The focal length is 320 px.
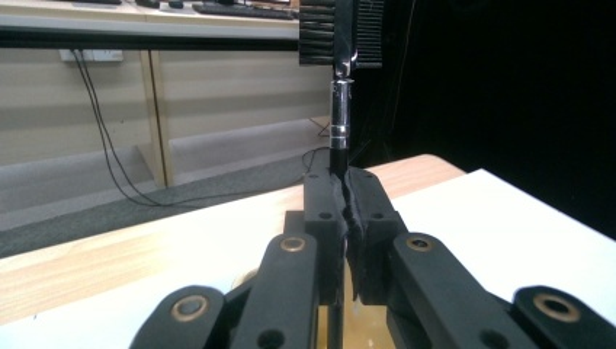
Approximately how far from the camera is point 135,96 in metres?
1.168

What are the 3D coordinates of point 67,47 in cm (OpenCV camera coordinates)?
(-53.1, -28.0, 68.7)

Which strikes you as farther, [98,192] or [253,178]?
[253,178]

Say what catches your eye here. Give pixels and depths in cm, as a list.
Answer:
- brush (339,109): 9.9 cm

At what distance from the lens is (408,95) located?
135.7 cm

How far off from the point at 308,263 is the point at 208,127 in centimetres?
144.9

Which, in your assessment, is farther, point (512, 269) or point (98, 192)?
point (98, 192)

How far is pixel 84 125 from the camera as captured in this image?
1.100 metres

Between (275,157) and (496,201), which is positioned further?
(275,157)

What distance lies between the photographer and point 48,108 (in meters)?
1.017

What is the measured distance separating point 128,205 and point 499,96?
1455 mm

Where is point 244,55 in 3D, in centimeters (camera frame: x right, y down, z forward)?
(-27.4, -50.6, 134.5)

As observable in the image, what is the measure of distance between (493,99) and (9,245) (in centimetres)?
169.2

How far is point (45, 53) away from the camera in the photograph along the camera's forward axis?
0.950m

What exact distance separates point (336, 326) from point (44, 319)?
252mm

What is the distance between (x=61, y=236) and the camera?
1132 mm

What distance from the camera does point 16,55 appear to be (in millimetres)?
919

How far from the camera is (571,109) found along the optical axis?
835 mm
